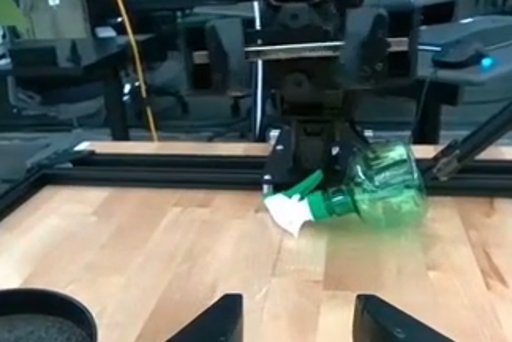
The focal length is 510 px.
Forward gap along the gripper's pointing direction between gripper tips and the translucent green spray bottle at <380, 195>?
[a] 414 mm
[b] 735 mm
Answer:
a
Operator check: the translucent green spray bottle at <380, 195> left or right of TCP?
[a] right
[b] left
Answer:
a
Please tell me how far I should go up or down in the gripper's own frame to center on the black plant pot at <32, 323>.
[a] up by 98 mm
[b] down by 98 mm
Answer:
b
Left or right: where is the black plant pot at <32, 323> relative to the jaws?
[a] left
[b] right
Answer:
a
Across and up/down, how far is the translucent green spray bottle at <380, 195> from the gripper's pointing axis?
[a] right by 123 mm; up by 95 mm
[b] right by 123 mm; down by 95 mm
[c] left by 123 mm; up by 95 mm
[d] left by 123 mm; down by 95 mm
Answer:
b
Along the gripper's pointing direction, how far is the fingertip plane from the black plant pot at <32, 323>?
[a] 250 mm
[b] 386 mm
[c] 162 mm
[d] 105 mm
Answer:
c
